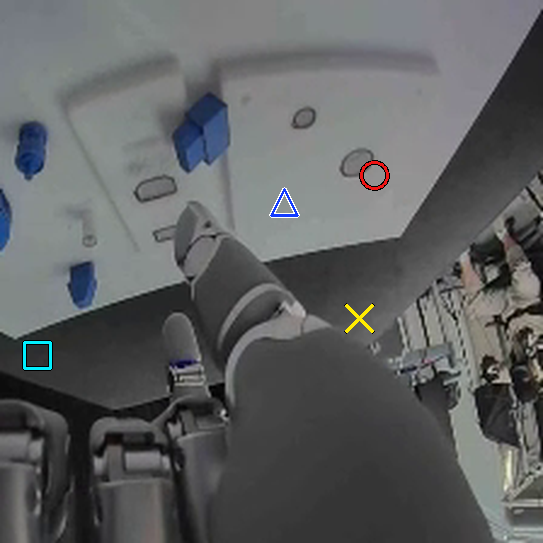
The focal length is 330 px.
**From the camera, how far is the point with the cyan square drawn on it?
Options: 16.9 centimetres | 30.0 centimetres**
30.0 centimetres

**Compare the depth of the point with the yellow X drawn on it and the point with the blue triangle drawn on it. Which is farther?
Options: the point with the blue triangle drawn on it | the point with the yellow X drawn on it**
the point with the yellow X drawn on it

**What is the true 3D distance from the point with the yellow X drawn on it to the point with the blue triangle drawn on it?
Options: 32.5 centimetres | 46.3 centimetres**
32.5 centimetres

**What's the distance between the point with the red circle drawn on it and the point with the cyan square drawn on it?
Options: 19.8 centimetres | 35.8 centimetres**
35.8 centimetres

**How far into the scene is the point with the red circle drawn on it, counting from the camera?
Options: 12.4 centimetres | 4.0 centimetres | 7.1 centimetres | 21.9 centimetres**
21.9 centimetres

